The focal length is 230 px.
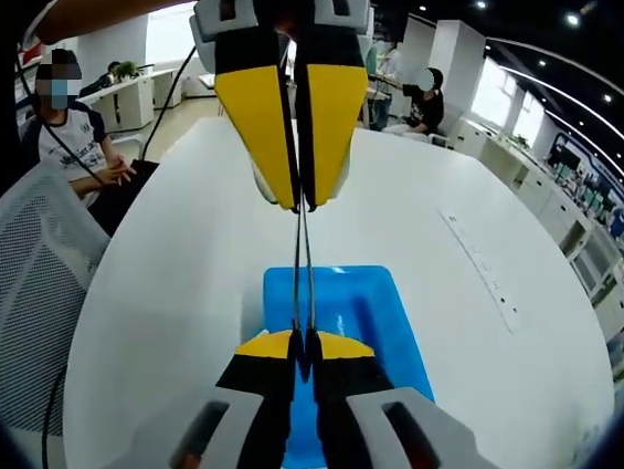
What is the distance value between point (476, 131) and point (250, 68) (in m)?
3.52

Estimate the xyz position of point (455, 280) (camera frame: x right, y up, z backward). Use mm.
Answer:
(216, -70, -300)

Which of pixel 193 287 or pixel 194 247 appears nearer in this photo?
pixel 193 287

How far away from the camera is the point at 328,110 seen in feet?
0.21

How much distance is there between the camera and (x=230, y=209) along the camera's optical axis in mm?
332

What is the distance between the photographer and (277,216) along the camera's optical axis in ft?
1.11

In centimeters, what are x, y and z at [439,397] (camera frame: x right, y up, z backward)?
(13.4, -17.2, -17.4)

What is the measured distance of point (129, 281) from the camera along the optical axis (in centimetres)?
21.0

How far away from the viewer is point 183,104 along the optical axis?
11.022ft

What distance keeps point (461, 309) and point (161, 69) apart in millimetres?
5181

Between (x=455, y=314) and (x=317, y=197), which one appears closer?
(x=317, y=197)

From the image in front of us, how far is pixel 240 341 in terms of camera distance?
19.9 cm

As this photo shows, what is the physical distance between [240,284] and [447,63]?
447.0 cm

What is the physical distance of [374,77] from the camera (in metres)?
1.55

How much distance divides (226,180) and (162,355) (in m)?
0.30

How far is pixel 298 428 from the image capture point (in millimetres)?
145

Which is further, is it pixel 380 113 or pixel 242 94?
pixel 380 113

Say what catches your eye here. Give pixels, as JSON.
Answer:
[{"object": "tweezers", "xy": [310, 278]}]
